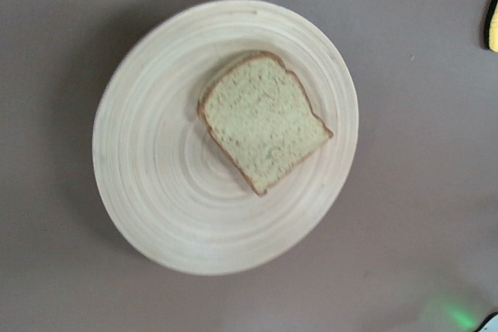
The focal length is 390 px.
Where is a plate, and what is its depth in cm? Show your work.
Location: (179, 201)
Edges: (124, 236), (325, 36)
Apparent size = √((325 − 124)² + (236 − 36)²) = 284 px
True size ≈ 28.9 cm
Distance = focal length × true size / apparent size = 390 × 28.9 / 284 = 39.7 cm
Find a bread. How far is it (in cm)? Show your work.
Location: (254, 106)
Edges: (221, 148), (301, 85)
Apparent size = √((301 − 221)² + (148 − 85)²) = 102 px
True size ≈ 10.9 cm
Distance = focal length × true size / apparent size = 390 × 10.9 / 102 = 41.7 cm
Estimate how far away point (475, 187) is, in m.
0.79
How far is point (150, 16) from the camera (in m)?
0.35
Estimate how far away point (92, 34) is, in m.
0.33
